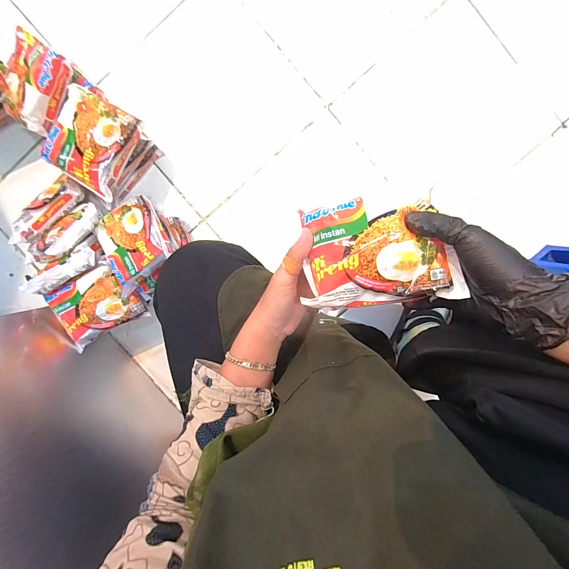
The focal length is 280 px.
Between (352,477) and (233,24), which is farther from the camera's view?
(233,24)

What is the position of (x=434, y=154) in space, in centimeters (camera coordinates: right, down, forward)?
(27.3, -23.7, 51.7)

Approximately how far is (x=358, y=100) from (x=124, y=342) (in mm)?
626

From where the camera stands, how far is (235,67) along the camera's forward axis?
501 mm

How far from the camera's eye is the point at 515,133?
0.52 m

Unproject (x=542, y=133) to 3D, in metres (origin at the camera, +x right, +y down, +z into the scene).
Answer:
(0.470, -0.274, 0.517)

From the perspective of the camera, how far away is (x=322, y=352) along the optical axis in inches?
12.01

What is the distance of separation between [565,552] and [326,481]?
5.33 inches

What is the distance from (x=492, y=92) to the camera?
1.676ft

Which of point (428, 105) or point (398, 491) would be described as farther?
point (428, 105)

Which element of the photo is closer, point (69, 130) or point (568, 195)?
point (69, 130)

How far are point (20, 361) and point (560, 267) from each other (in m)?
0.85

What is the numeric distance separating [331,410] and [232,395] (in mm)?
111

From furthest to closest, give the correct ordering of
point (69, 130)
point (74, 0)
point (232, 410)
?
point (74, 0) → point (69, 130) → point (232, 410)

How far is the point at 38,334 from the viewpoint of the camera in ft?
1.45

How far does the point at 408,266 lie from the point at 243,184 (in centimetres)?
36.9

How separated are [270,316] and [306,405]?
0.10 meters

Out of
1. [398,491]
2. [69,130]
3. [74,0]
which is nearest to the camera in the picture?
[398,491]

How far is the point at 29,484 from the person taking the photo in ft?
1.36

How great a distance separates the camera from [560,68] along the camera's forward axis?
0.50 m

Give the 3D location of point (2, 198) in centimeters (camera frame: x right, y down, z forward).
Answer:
(-52.0, -15.8, 52.5)

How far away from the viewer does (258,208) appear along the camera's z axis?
0.53 metres

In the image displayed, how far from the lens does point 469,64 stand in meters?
0.51
